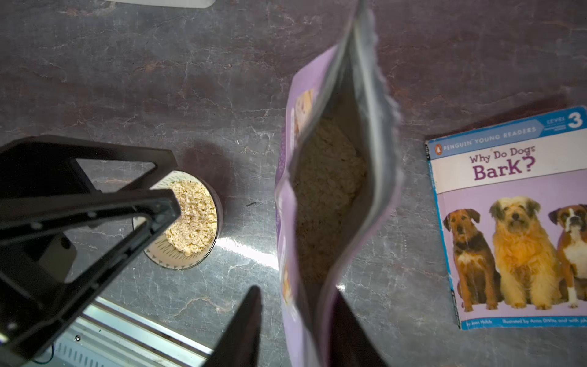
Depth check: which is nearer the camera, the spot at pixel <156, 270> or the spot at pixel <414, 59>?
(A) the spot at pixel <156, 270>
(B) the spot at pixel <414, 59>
B
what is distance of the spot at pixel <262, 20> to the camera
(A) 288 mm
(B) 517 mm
A
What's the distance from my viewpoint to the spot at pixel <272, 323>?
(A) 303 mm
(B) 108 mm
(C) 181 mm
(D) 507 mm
A
